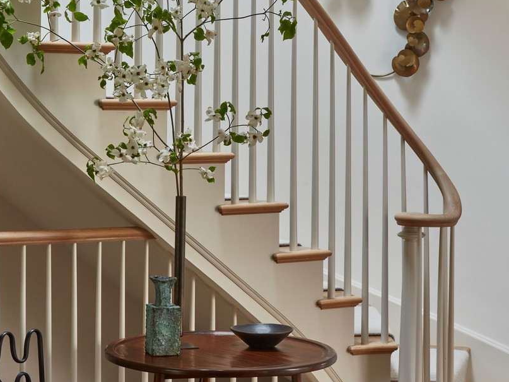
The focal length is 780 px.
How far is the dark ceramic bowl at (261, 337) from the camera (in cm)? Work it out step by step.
Opposite edges: (230, 329), (292, 331)
Real size ≈ 18.0 cm
Size in pixels = √((292 - 230)² + (331 - 329)²) = 62 px
Distance = focal length × real size / size in pixels = 780 × 18.0 / 62 = 226.5 cm
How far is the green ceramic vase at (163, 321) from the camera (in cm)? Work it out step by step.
Opposite edges: (164, 276), (162, 356)
Real size ≈ 22.4 cm
Size in pixels = √((164 - 162)² + (356 - 276)²) = 80 px
Distance = focal length × real size / size in pixels = 780 × 22.4 / 80 = 218.4 cm
